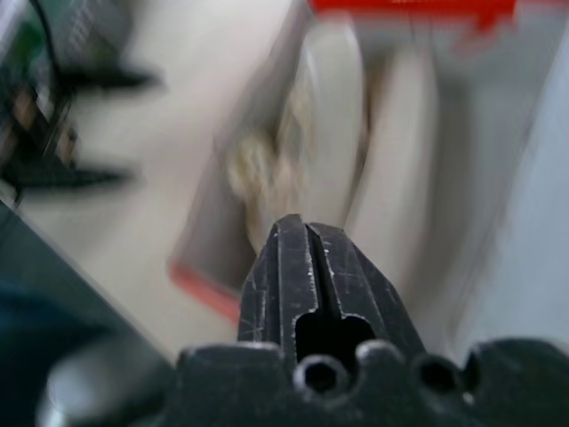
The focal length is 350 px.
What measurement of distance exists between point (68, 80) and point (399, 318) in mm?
289

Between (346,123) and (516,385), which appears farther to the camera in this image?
(346,123)

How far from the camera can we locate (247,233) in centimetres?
22.8

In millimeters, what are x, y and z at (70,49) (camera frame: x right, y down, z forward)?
(-222, -174, 368)

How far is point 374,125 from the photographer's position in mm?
185

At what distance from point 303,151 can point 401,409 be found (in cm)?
16.0

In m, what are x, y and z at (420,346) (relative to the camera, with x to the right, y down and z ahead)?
(0.024, 0.023, 0.059)

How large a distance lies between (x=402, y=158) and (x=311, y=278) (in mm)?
124

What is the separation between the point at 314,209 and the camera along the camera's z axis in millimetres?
185

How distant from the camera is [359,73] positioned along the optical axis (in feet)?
0.607

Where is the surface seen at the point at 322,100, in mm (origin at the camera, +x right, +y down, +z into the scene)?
(23, -60, 188)

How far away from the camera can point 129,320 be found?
0.934 ft

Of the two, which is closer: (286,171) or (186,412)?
(186,412)

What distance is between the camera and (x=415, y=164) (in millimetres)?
170

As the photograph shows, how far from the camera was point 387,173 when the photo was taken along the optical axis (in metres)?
0.169

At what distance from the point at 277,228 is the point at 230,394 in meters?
0.041

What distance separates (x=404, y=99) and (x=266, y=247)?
140 mm

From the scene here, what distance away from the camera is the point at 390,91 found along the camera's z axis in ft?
0.608

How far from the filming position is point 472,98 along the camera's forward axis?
0.209 m

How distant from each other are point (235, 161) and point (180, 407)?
18.0cm

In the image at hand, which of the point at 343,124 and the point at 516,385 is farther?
the point at 343,124
